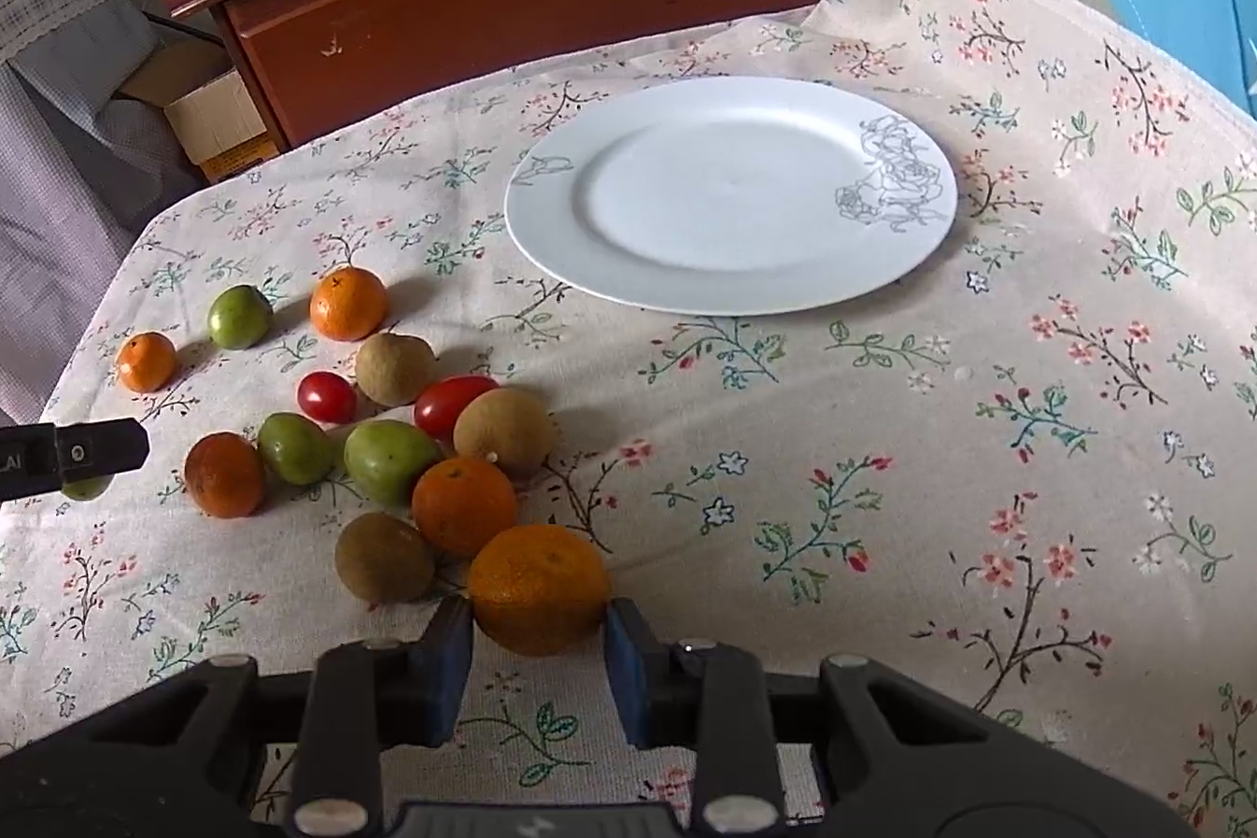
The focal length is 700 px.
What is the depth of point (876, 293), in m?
0.232
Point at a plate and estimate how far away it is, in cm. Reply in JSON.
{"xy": [727, 194], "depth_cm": 28.7}
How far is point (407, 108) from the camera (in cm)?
43.9
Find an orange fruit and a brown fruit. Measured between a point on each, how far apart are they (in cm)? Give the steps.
Orange fruit: pixel (541, 587), depth ~ 13.9 cm
Brown fruit: pixel (504, 426), depth ~ 21.0 cm
Difference in the image plane ~ 3.6 cm
Depth difference = 21.0 - 13.9 = 7.1 cm
Distance = sqrt(difference in the image plane**2 + depth difference**2) = sqrt(3.6**2 + 7.1**2) = 8.0 cm
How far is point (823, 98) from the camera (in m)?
0.310
